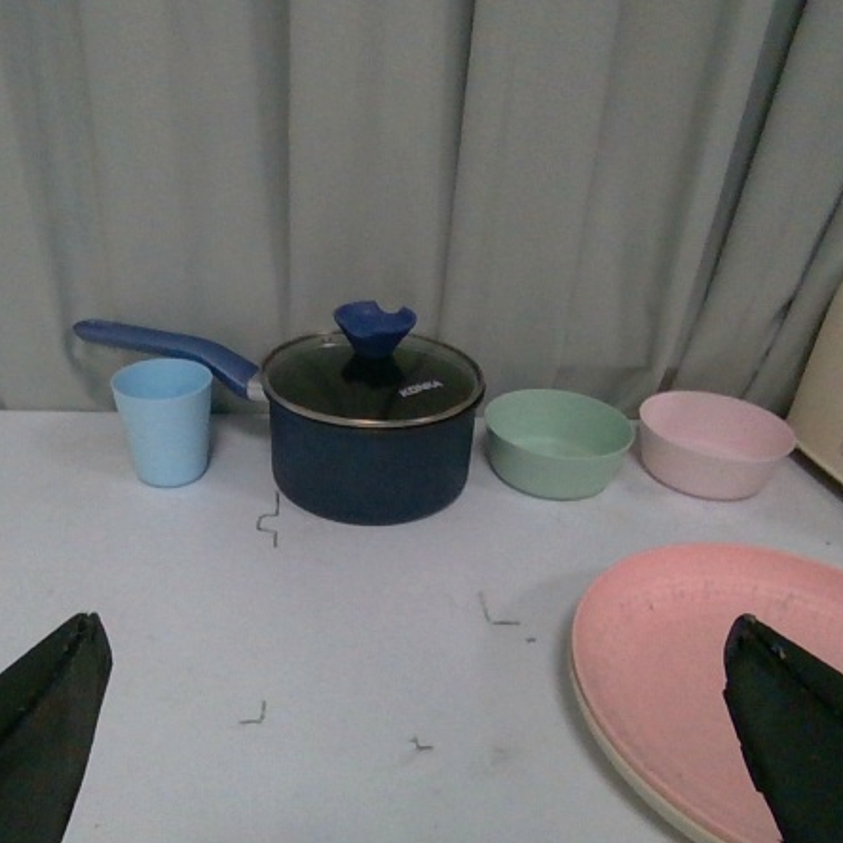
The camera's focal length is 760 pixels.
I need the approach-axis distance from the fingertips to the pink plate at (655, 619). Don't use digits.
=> Eleven inches
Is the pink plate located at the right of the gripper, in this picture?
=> Yes
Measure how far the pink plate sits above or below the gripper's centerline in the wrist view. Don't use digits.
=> Down: ten inches
